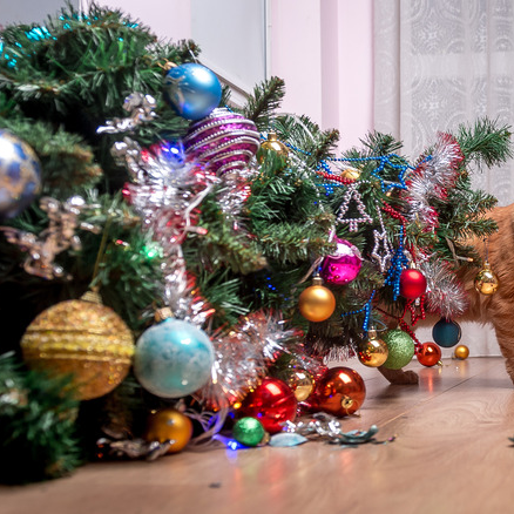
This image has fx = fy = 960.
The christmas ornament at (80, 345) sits 28 in from the camera.
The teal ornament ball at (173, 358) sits 29 in from the camera.
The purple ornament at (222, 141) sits 35 in from the camera.
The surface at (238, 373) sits 33 in from the camera.
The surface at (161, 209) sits 32 in from the camera.
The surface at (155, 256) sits 31 in from the camera.
